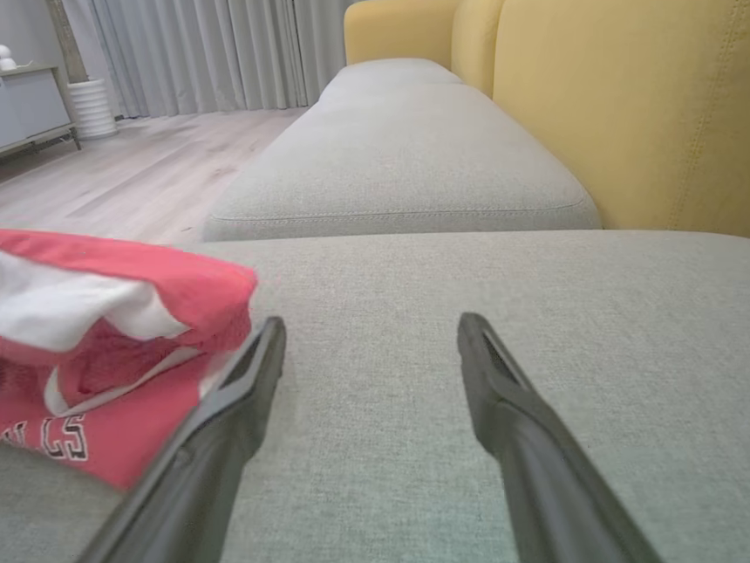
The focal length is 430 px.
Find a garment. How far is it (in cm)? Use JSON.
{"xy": [75, 327], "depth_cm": 16.6}
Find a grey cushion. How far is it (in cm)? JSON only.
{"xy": [723, 367], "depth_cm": 22.1}
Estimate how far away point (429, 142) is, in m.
0.700
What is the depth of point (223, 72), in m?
3.413
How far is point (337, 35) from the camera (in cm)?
322.3
